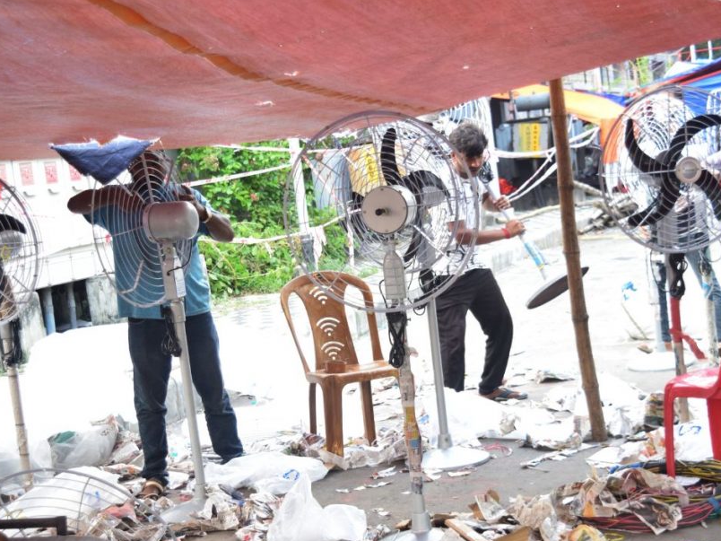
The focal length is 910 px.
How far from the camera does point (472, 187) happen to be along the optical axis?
3880 millimetres

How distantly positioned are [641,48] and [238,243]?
9907 millimetres

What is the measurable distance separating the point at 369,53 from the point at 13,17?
143 centimetres

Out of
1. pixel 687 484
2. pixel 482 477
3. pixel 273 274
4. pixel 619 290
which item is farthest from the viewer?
pixel 273 274

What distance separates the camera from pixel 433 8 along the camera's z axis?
3.12 meters

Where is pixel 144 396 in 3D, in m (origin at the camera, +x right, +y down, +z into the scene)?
(-1.28, 0.75, 5.43)

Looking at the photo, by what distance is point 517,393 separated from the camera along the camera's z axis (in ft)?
22.7

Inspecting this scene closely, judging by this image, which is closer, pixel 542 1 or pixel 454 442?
pixel 542 1

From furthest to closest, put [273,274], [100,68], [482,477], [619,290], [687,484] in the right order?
1. [273,274]
2. [619,290]
3. [482,477]
4. [687,484]
5. [100,68]

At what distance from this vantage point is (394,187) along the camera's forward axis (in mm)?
3967

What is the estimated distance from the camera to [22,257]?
5.05 metres

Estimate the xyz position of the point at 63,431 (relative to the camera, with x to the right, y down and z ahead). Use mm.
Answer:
(-2014, 1094, 6198)

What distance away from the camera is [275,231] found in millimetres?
14477

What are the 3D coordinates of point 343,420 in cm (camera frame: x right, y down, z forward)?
(-12, 104, 634)

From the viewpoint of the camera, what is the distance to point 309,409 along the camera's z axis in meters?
6.29

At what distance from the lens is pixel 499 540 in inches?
159

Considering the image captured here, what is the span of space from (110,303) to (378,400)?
455 cm

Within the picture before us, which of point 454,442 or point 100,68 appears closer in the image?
point 100,68

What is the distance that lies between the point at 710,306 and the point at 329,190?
140 inches

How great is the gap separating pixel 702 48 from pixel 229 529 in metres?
27.0

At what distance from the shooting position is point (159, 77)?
3439 mm

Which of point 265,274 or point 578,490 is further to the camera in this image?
point 265,274

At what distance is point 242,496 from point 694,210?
2.95m
